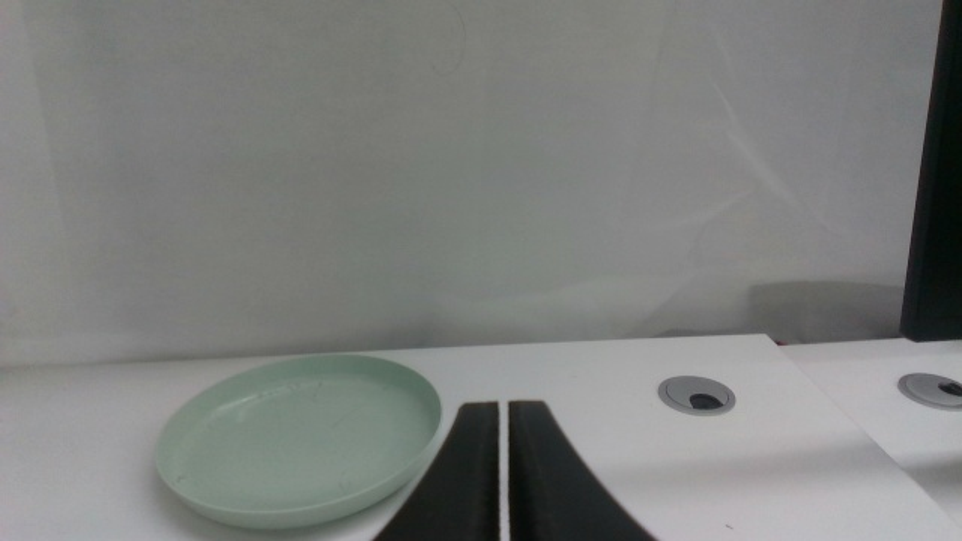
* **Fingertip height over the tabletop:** 7.5 inches
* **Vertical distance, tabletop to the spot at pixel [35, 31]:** 10.6 inches
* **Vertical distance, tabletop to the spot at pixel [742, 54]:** 9.7 inches
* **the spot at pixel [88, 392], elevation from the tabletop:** 0.0 inches
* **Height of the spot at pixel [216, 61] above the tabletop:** 9.7 inches
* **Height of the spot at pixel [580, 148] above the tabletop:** 6.8 inches
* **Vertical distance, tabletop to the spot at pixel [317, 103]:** 8.4 inches
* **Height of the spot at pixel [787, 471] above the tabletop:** 0.0 inches
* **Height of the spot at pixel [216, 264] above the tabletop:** 3.2 inches
